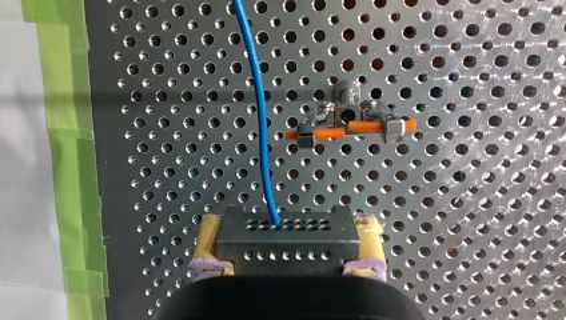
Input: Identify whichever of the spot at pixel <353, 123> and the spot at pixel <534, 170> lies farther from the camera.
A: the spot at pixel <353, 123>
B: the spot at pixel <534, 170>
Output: B
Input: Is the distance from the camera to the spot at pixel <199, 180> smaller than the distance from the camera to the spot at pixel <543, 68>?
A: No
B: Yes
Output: A
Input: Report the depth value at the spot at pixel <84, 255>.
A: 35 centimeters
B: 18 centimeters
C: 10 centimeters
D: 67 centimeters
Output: A
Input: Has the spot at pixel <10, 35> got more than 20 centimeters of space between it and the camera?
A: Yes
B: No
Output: A
